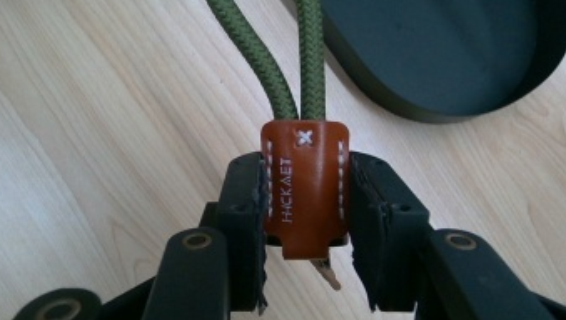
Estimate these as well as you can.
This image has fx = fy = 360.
Roughly how far is the black oval tray located at (456, 37) from the spot at (149, 109) in the actual scene? A rough figure will do. Say it as you would aloud.
=> twenty-two centimetres
Distance between the spot at (363, 14) and the spot at (186, 4) please
A rough figure will do. Say it as you would aloud.
=> twelve centimetres
Is the black oval tray located at (456, 37) in excess of 30 centimetres from the lens?
=> nope
depth from camera for the spot at (186, 4)
A rough figure will do. Say it as you would aloud.
=> twenty-five centimetres
